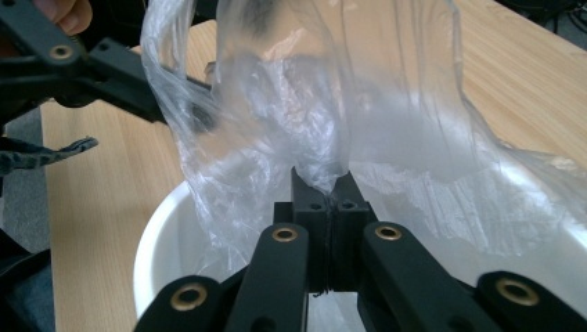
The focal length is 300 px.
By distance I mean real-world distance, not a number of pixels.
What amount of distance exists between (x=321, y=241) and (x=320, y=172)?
2.7cm

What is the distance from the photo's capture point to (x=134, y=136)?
0.329m

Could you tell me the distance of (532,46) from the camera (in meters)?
0.358

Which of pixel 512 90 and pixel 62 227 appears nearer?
pixel 62 227

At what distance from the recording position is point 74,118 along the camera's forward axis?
0.350 metres

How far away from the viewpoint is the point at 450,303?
0.050 metres

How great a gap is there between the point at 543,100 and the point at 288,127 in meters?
0.335

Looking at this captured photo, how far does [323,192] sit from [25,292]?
40.6cm

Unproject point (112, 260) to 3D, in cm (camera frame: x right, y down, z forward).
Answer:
(-15.4, 8.0, 25.5)

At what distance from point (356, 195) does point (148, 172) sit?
26.9cm

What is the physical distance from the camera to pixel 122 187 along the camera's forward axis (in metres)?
0.295

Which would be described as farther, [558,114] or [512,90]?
[512,90]

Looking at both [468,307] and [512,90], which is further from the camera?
[512,90]

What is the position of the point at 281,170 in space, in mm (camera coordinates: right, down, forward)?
(-4, 2, 119)

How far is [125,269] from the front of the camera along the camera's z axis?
0.251 metres

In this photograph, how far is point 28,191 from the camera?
104.0 centimetres

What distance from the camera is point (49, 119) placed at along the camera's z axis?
352mm
